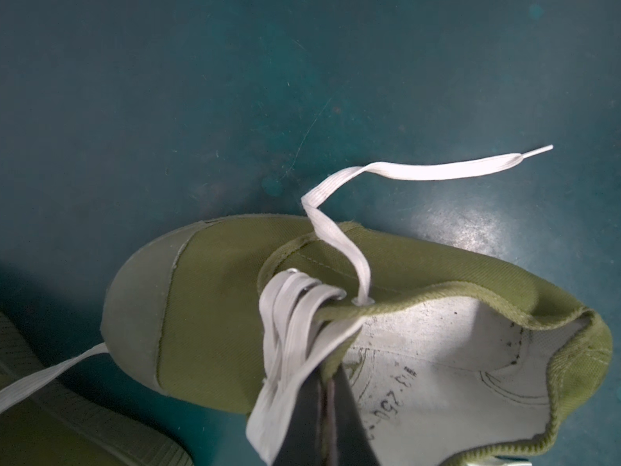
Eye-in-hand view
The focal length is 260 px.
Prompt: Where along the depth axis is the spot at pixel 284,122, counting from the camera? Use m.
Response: 0.178 meters

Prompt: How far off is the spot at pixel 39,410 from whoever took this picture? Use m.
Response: 0.166 meters

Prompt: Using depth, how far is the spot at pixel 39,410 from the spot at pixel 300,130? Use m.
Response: 0.226 meters

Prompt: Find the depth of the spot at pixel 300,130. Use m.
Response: 0.178 meters

